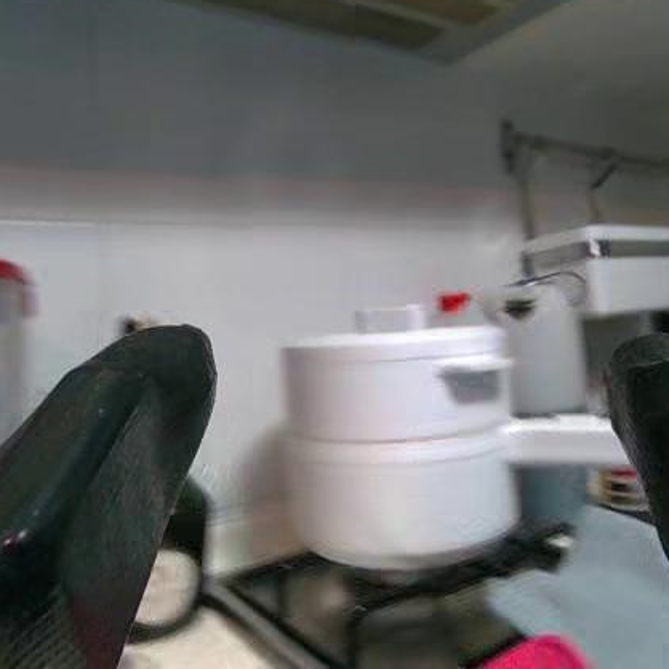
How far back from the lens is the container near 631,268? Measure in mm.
882

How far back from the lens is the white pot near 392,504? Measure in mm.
466

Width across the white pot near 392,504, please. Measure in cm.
9.2

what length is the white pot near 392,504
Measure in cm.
17.6

